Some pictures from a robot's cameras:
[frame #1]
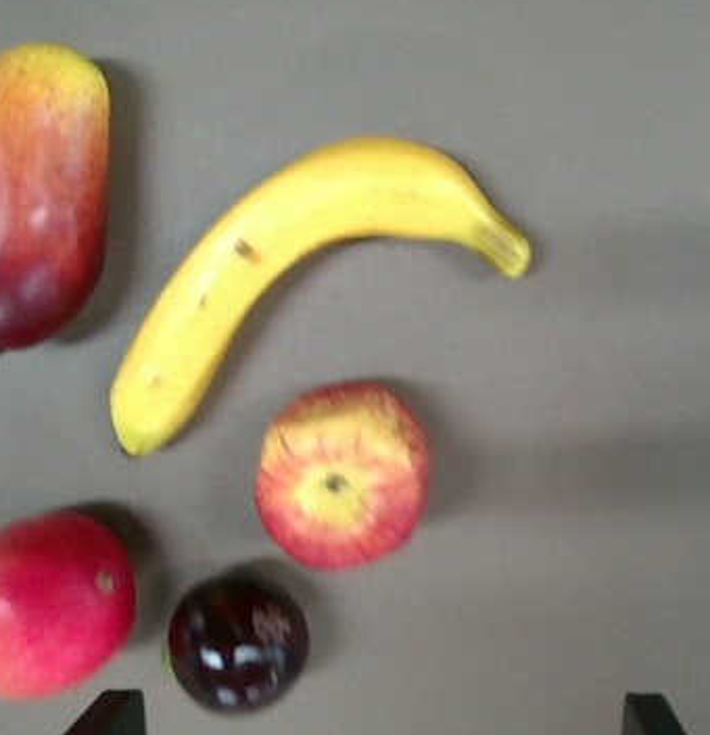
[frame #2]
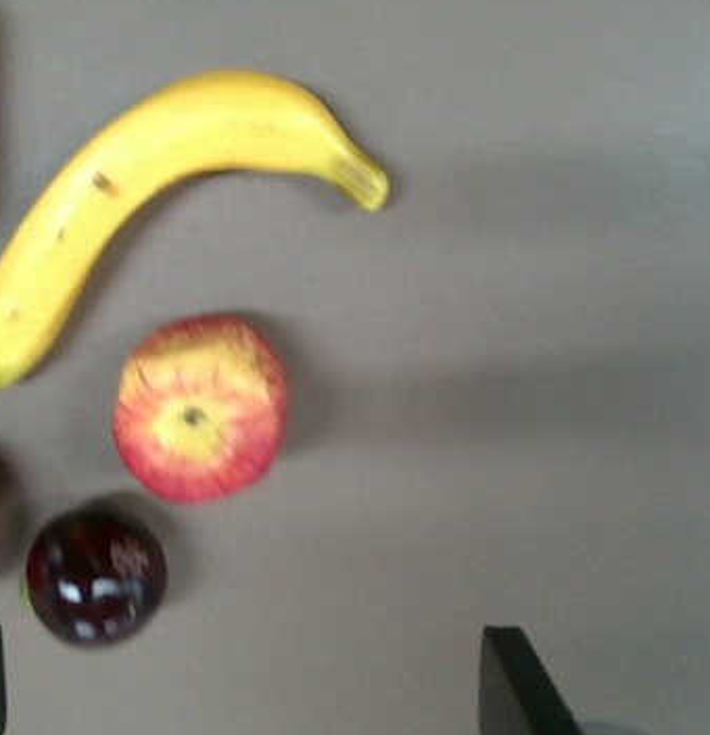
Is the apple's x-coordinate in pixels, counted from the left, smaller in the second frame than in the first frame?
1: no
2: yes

2: yes

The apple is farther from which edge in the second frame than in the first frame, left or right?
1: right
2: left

1: right

